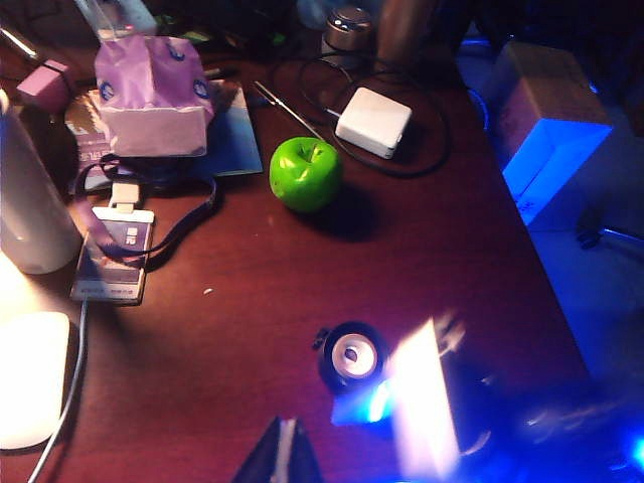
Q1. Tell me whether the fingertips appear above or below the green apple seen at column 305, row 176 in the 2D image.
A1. below

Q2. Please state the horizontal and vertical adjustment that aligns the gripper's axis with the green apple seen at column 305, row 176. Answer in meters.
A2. 0.020 m to the left, then 0.087 m down

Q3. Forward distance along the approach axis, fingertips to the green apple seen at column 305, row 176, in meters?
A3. 0.375 m

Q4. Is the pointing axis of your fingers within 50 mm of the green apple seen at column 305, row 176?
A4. no

